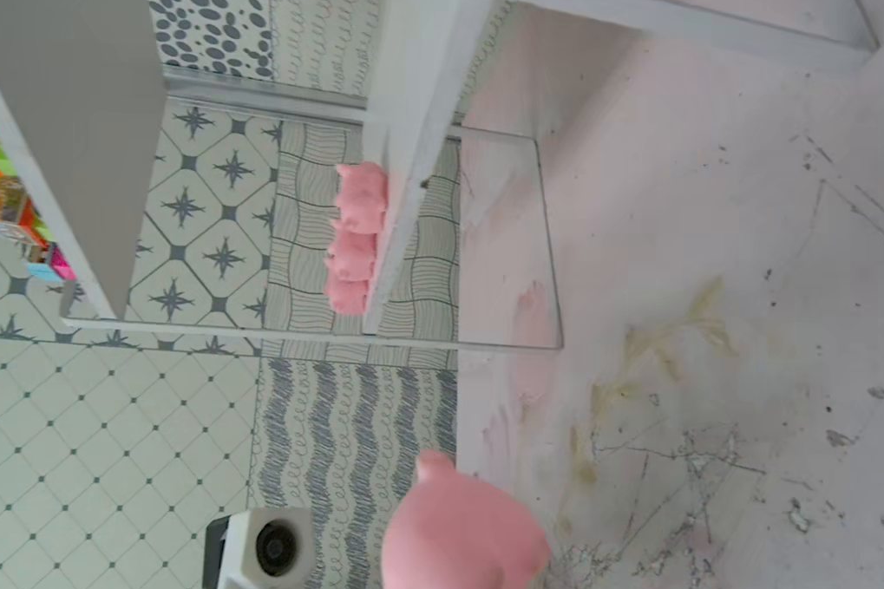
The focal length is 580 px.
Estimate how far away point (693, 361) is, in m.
0.32
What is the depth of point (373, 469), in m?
0.77
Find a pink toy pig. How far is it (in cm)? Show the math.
Location: (360, 198)
Opposite edges: (360, 164), (360, 232)
Size in the image = 232 - 164 = 68 px
Physical size ≈ 3.8 cm
Distance = focal length * physical size / size in the image = 580 * 3.8 / 68 = 32.4 cm
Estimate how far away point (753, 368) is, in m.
0.28
